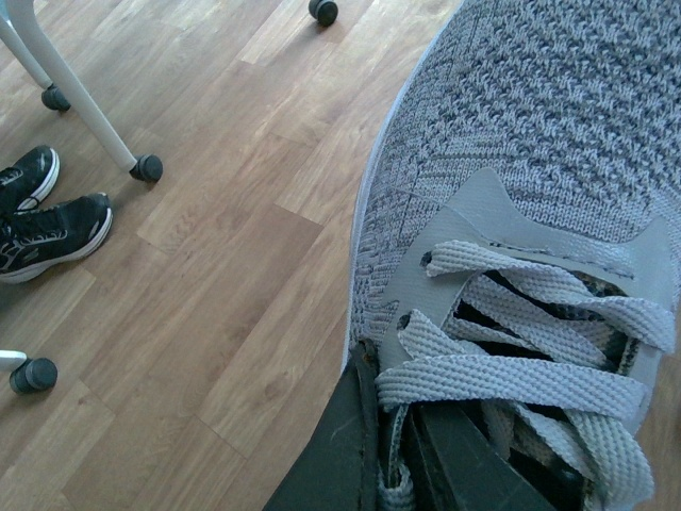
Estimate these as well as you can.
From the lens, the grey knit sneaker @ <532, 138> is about 9.8 cm away.
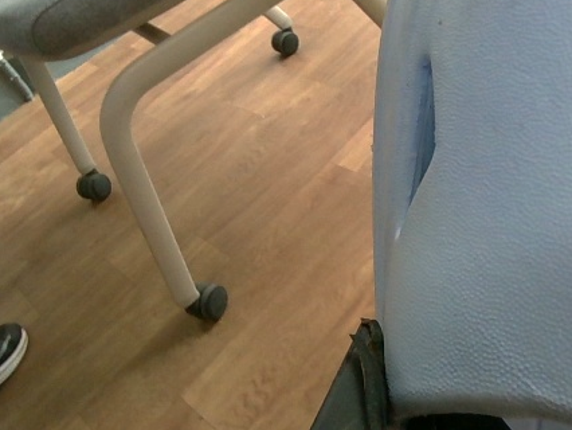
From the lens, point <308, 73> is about 114.1 cm away.
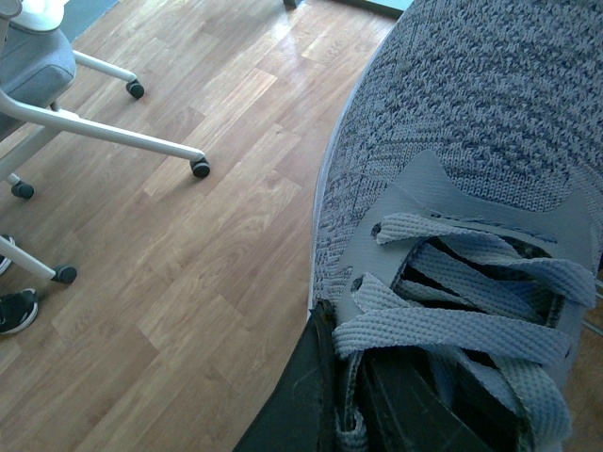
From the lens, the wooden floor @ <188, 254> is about 89.0 cm away.
